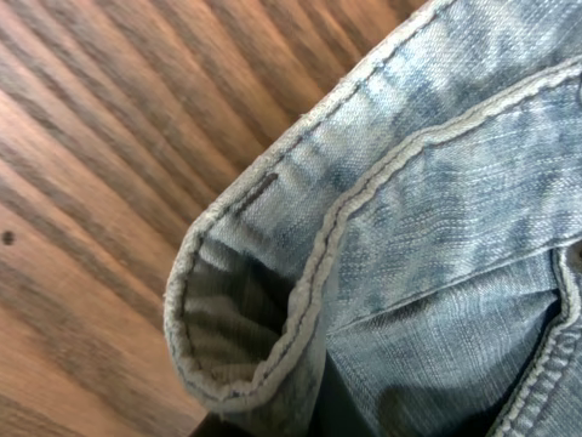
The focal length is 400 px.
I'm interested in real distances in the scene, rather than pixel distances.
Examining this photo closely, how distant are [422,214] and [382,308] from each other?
0.028 metres

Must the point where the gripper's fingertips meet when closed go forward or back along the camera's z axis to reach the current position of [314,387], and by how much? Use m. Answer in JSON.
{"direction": "back", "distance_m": 0.028}

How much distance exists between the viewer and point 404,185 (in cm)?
9.0

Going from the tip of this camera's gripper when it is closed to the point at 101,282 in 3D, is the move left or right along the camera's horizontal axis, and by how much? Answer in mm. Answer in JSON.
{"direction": "left", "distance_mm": 42}

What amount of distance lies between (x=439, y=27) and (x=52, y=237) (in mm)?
90

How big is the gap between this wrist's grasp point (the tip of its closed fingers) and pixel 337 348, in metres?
0.018

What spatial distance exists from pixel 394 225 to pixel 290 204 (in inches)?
1.06

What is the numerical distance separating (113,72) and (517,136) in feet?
0.285

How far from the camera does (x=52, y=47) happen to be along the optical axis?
6.8 centimetres

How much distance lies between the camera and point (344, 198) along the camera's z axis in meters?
0.089

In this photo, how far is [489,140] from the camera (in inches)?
3.53

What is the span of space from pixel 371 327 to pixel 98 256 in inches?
2.79

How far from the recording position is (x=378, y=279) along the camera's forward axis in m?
0.101

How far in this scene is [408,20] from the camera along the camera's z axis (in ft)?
0.246

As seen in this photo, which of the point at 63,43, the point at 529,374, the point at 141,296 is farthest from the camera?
the point at 529,374

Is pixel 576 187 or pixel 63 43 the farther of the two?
pixel 576 187

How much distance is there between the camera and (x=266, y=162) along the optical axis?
80mm

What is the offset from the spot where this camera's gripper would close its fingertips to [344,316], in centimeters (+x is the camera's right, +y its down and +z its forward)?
(1.5, -0.9, 0.7)

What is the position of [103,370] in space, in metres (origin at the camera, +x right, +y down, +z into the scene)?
(-0.048, 0.039, 0.100)

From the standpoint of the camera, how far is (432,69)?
80mm

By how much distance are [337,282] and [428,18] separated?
0.060 meters

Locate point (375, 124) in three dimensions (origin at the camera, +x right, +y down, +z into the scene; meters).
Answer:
(0.018, -0.020, 0.083)

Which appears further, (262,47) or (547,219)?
(547,219)

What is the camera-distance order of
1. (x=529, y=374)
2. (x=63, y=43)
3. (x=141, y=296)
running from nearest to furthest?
(x=63, y=43)
(x=141, y=296)
(x=529, y=374)

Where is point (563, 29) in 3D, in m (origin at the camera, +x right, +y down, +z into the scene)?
(0.057, -0.039, 0.081)

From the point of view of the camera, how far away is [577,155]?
95mm
